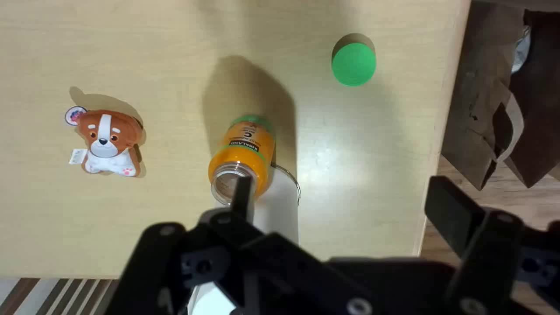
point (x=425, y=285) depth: 8.6cm
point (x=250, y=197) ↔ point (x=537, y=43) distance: 74.1cm
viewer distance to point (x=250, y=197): 13.7cm
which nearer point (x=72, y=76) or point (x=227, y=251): point (x=227, y=251)
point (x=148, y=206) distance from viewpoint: 70.4cm
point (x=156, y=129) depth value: 61.3cm
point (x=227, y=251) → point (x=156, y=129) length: 55.8cm
